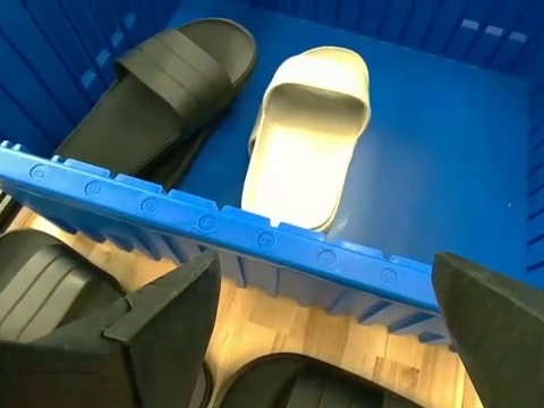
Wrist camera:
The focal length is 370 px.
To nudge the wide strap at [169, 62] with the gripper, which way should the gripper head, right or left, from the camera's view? left
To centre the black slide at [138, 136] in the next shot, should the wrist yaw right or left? left
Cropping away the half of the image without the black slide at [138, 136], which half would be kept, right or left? left
